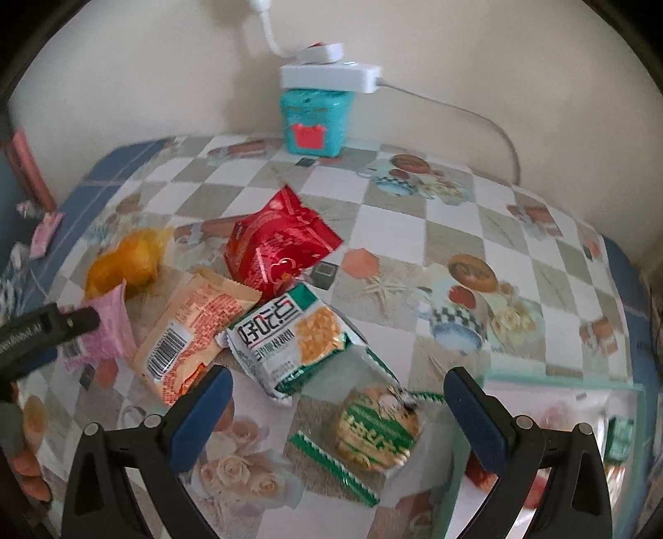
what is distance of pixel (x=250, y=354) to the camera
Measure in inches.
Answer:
The camera is 5.5 inches from pixel (x=250, y=354).
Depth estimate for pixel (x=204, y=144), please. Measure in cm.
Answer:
The depth is 32.0 centimetres.
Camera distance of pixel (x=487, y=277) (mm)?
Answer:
Roughly 204 millimetres.
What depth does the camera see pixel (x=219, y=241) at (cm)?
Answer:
I'd say 21.5 centimetres.
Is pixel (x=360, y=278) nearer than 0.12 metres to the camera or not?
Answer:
No
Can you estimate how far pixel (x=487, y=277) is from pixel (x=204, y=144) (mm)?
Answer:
431 millimetres
